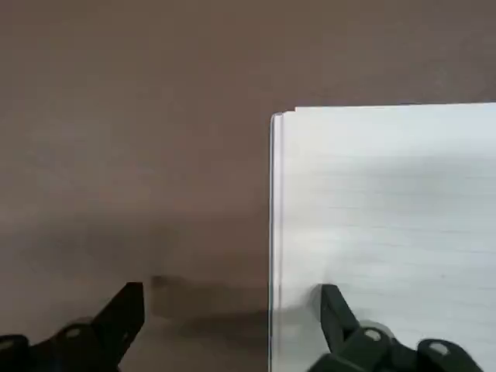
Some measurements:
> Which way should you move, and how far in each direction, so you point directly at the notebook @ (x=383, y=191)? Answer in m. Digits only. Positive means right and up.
(0.070, 0.052)
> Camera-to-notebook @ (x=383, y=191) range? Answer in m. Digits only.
0.139
